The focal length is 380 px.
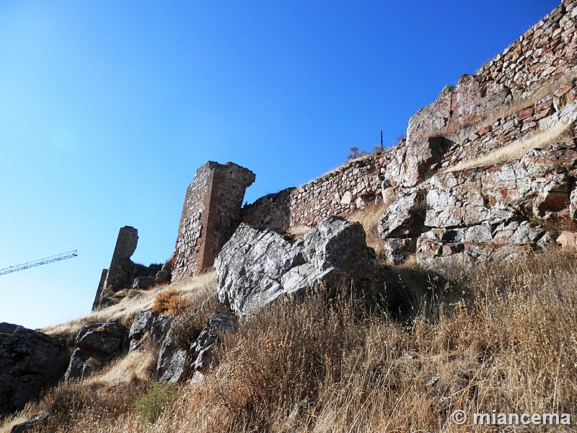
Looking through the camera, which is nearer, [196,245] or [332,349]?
[332,349]

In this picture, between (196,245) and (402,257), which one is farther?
(196,245)

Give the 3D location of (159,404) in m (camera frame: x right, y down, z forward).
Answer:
(-1.50, 2.17, 4.43)

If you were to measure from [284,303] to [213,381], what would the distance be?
124 cm

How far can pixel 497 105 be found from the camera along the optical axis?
31.8 feet

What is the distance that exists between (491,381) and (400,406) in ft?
2.32

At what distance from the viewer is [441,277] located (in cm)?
537

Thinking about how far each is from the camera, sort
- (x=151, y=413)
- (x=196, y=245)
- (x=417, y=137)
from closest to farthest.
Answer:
(x=151, y=413), (x=417, y=137), (x=196, y=245)

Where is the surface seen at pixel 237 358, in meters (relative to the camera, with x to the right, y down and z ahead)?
(-0.55, 1.54, 4.16)

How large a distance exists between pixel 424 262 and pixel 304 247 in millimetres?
2061

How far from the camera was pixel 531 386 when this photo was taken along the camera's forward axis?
106 inches

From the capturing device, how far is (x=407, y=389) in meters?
3.19

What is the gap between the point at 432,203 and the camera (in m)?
7.16

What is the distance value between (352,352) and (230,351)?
1445 millimetres

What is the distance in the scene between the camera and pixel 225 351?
4699mm

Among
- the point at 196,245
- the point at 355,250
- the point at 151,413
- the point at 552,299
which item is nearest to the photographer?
the point at 552,299

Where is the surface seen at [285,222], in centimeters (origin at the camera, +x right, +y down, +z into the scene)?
(-12, 22, 1396)

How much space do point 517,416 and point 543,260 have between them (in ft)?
9.32

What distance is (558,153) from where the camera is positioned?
19.5 feet

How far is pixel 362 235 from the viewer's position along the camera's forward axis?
555 centimetres

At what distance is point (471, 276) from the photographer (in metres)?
5.05

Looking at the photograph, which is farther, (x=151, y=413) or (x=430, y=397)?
(x=151, y=413)

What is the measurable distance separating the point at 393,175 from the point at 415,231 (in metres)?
3.75
